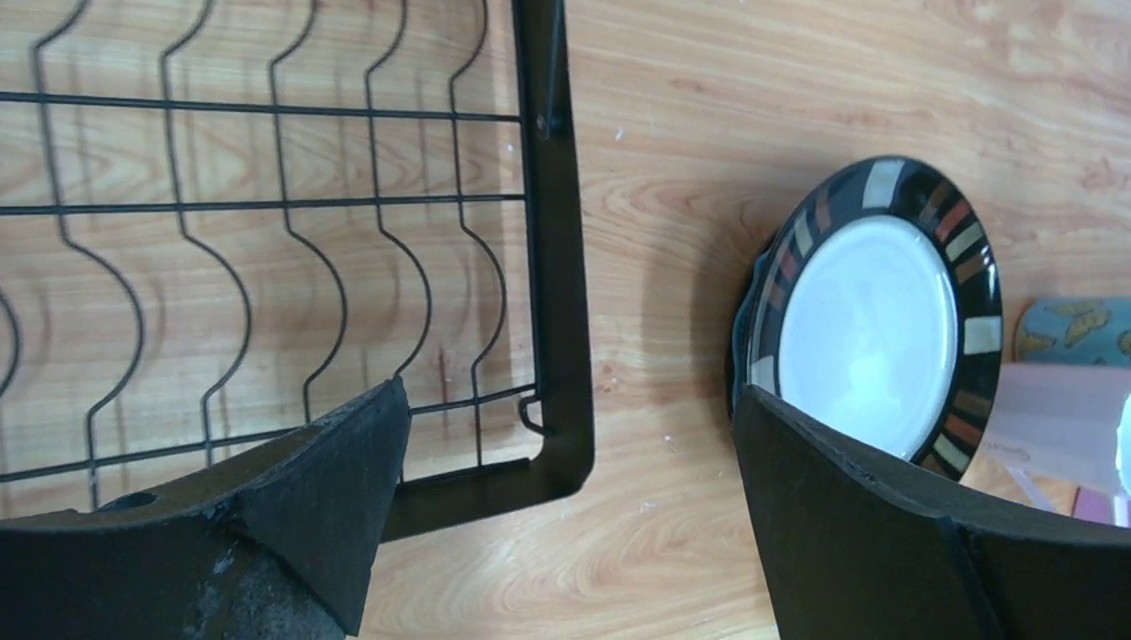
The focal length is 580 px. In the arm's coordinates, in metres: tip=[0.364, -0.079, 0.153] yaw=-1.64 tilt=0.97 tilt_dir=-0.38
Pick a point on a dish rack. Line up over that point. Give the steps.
Dish rack: pixel (292, 206)
Spot straight below the gripper: (449, 361)
Error right in the picture ≈ -0.070 m
Error up in the picture ≈ 0.067 m
Picture right, in the arm's axes = (cos(yaw), sin(yaw)) = (cos(-1.64), sin(-1.64)) = (-0.069, -0.998)
Picture up, in the arm's axes = (-sin(yaw), cos(yaw)) = (0.998, -0.069)
Move = error right × picture right + error up × picture up = -0.070 × (-0.069, -0.998) + 0.067 × (0.998, -0.069) = (0.072, 0.065) m
New position = tip + move = (0.364, -0.079) + (0.072, 0.065) = (0.436, -0.014) m
Distance to move = √(0.072² + 0.065²) = 0.097 m
Already lined up (within 0.02 m)? 0.097 ≥ 0.02, so no
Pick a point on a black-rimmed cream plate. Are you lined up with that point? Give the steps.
Black-rimmed cream plate: pixel (874, 314)
Spot straight below the gripper: (449, 361)
Error right in the picture ≈ 0.247 m
Error up in the picture ≈ 0.027 m
Picture right, in the arm's axes = (cos(yaw), sin(yaw)) = (cos(-1.64), sin(-1.64)) = (-0.069, -0.998)
Picture up, in the arm's axes = (-sin(yaw), cos(yaw)) = (0.998, -0.069)
Move = error right × picture right + error up × picture up = 0.247 × (-0.069, -0.998) + 0.027 × (0.998, -0.069) = (0.010, -0.248) m
New position = tip + move = (0.364, -0.079) + (0.010, -0.248) = (0.374, -0.327) m
Distance to move = √(0.010² + (-0.248)²) = 0.248 m
Lined up (within 0.02 m)? 0.248 ≥ 0.02, so no
